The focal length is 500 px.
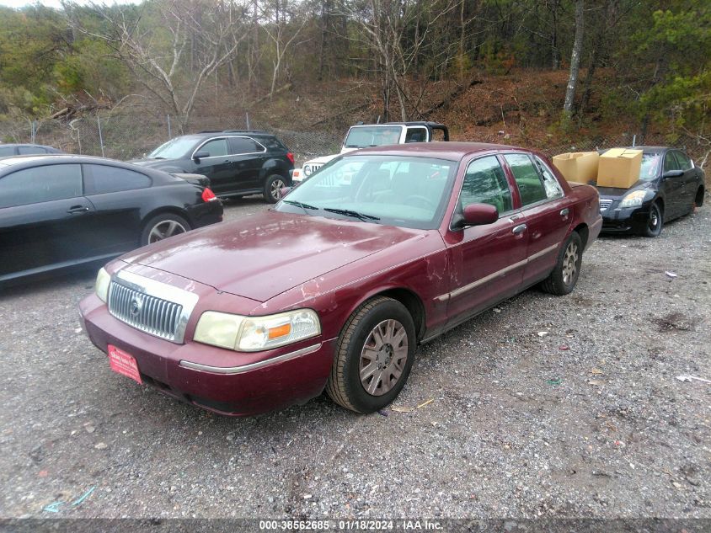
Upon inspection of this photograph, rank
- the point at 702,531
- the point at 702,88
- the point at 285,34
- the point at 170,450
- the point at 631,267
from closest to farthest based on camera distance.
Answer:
the point at 702,531 → the point at 170,450 → the point at 631,267 → the point at 702,88 → the point at 285,34

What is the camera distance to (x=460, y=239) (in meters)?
3.60

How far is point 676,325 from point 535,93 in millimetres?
21685

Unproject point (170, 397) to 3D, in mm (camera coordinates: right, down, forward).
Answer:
(-1131, 804, 3032)

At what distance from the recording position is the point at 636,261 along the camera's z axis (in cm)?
684

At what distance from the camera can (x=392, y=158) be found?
415 cm

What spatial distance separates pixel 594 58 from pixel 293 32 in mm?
16900

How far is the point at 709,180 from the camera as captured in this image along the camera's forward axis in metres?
13.8

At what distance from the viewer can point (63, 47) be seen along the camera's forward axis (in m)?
28.0

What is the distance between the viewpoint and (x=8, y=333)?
14.4 feet

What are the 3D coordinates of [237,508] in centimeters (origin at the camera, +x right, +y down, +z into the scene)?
(-58, 118, 243)

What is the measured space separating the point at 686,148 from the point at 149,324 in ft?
61.6

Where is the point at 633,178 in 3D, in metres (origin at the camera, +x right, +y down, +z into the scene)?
(4.67, -1.47, 8.32)

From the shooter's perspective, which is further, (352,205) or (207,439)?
(352,205)

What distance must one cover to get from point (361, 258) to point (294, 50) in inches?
1206

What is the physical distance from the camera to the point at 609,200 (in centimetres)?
820

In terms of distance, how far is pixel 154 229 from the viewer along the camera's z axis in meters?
6.09

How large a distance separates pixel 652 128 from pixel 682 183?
11273mm

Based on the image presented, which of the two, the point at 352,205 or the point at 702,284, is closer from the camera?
the point at 352,205

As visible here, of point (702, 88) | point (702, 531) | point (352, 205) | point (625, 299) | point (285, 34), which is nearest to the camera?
point (702, 531)

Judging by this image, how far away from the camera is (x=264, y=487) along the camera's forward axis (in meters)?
2.56

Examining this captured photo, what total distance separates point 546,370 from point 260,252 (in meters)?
2.33
